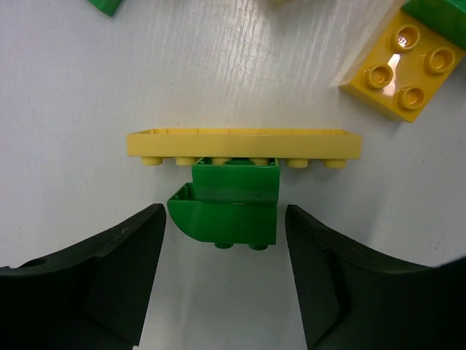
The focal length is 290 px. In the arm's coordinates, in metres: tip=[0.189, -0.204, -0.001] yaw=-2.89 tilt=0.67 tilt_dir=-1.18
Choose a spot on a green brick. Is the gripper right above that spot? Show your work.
Green brick: pixel (444, 16)
Where the gripper would land: (223, 210)
Offset right in the image ≈ 0.082 m
Offset up in the image ≈ 0.082 m
Image right, in the arm's axes = (cos(yaw), sin(yaw)) = (cos(-2.89), sin(-2.89)) = (-0.969, -0.249)
Image up, in the arm's axes = (-sin(yaw), cos(yaw)) = (0.249, -0.969)
Move = offset right * image right + offset up * image up = 0.082 * (-0.969, -0.249) + 0.082 * (0.249, -0.969) = (-0.059, -0.100) m
Target = tip + move = (0.189, -0.204) + (-0.059, -0.100) = (0.130, -0.304) m
Length of the move = sqrt((-0.059)^2 + (-0.100)^2) = 0.116 m
Lined up (within 0.02 m)? 0.116 >= 0.02, so no
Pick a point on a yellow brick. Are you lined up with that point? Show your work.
Yellow brick: pixel (410, 62)
Where the gripper would land: (223, 210)
Offset right in the image ≈ 0.078 m
Offset up in the image ≈ 0.069 m
Image right, in the arm's axes = (cos(yaw), sin(yaw)) = (cos(-2.89), sin(-2.89)) = (-0.969, -0.249)
Image up, in the arm's axes = (-sin(yaw), cos(yaw)) = (0.249, -0.969)
Move = offset right * image right + offset up * image up = 0.078 * (-0.969, -0.249) + 0.069 * (0.249, -0.969) = (-0.058, -0.086) m
Target = tip + move = (0.189, -0.204) + (-0.058, -0.086) = (0.131, -0.290) m
Length of the move = sqrt((-0.058)^2 + (-0.086)^2) = 0.104 m
Lined up (within 0.02 m)? 0.104 >= 0.02, so no
